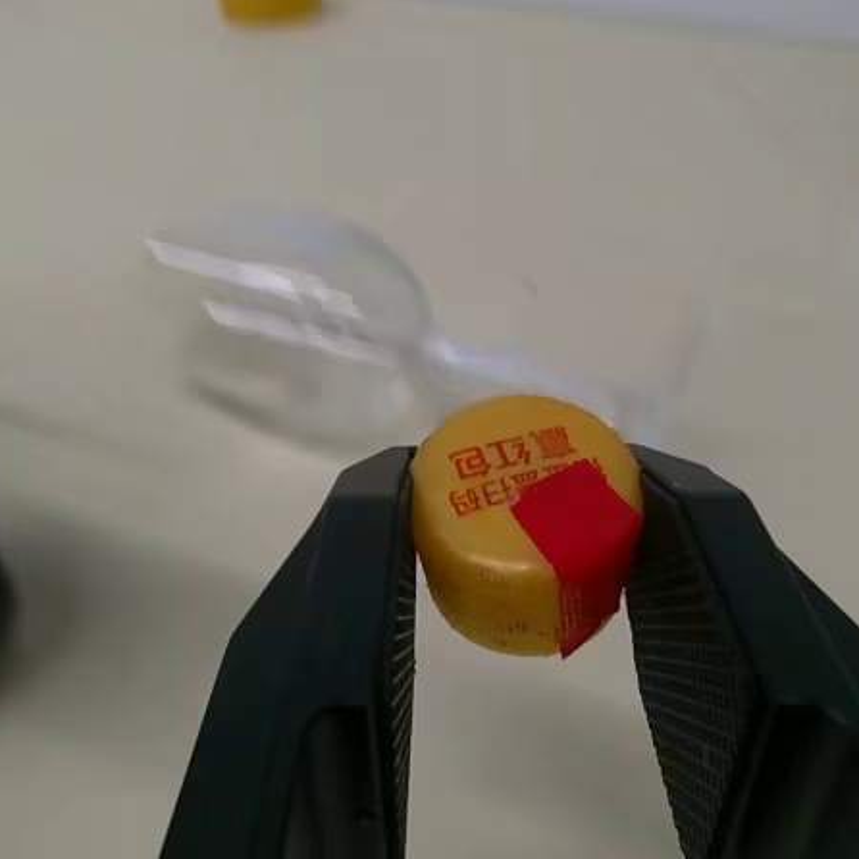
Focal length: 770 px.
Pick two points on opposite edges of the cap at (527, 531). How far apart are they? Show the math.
Physical size: about 3.0 cm
Opposite edges: (527, 395), (527, 655)
Apparent size = 655 - 395 = 260 px
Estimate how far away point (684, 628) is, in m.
0.07
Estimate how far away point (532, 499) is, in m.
0.08
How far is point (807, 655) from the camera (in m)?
0.06
